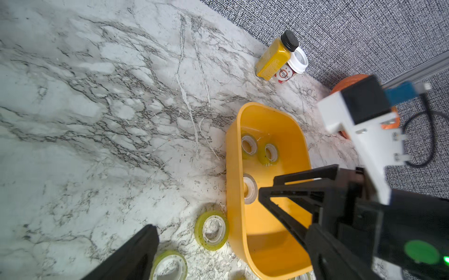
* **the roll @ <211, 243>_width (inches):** 2
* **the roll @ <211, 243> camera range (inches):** 8
